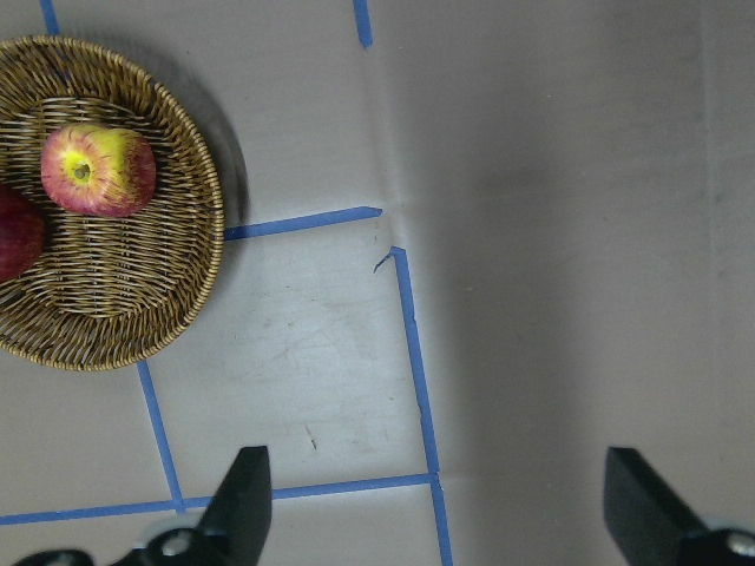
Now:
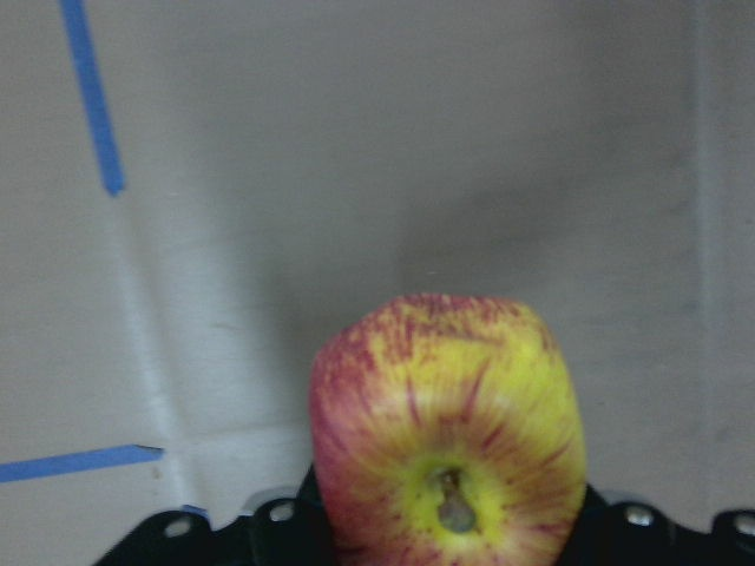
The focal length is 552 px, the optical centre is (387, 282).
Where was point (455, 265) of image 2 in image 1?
[554, 84]
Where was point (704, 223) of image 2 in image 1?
[705, 58]
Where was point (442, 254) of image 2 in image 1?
[547, 77]
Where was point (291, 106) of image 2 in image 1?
out of view
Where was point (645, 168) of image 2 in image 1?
[670, 23]
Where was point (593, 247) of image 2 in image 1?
[638, 73]
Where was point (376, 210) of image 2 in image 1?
[509, 49]
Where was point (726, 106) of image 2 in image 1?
out of view
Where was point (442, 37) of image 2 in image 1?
out of view
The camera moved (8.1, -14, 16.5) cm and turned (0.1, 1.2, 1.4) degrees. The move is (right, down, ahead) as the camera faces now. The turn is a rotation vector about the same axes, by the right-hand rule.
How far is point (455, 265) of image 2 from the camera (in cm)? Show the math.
Same point in image 1: (554, 84)
Lens distortion: small
Without the rotation = (554, 84) rotated by (-0.1, -1.2, -1.4) degrees = (537, 82)
Parallax in y = 82 − 265 = -183 px
Pixels from centre = 82 − 282 = -200 px
Depth = (focal length × move down − pixels from centre × move ahead) / parallax = (552 × (-14) − (-200) × 16.5) / (-183) = (-7728 − (-3300)) / (-183) = -4428 / (-183) = 24.2 cm
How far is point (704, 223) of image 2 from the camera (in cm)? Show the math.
Same point in image 1: (705, 58)
Lens distortion: small
Without the rotation = (705, 58) rotated by (-0.1, -1.2, -1.4) degrees = (684, 54)
Parallax in y = 54 − 223 = -169 px
Pixels from centre = 54 − 282 = -228 px
Depth = (focal length × move down − pixels from centre × move ahead) / parallax = (552 × (-14) − (-228) × 16.5) / (-169) = (-7728 − (-3762)) / (-169) = -3966 / (-169) = 23.5 cm
